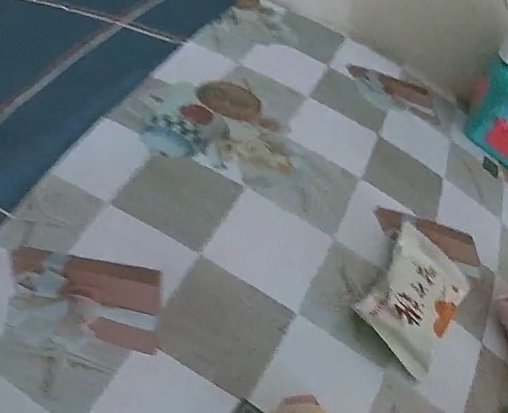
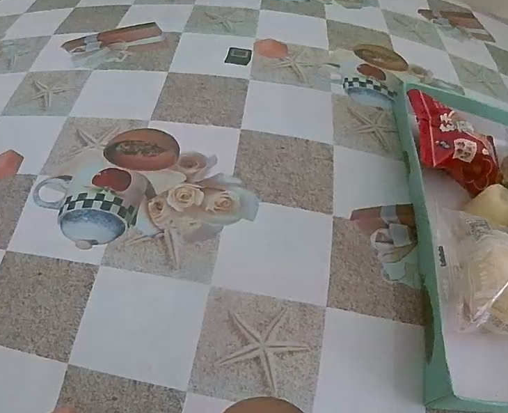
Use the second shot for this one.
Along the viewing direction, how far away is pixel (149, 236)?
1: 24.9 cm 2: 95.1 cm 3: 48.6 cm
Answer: 1
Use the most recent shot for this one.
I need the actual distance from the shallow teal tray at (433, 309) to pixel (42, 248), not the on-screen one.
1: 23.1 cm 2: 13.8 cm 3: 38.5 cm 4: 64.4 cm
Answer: 1
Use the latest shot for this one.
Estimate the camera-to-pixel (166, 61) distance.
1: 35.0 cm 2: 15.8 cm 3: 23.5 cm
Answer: 1
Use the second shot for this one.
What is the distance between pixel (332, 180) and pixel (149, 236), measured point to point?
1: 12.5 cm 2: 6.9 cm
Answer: 1
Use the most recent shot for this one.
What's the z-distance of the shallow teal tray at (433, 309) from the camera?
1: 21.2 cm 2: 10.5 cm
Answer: 1
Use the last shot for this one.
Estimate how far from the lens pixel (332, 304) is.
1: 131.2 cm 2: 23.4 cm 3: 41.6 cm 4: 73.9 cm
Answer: 2
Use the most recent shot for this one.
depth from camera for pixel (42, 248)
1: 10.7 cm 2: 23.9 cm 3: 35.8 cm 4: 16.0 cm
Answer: 2
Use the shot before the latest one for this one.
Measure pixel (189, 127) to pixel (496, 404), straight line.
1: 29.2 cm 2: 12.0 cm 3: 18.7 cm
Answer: 1
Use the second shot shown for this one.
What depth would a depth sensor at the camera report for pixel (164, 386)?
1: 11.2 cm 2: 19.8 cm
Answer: 2
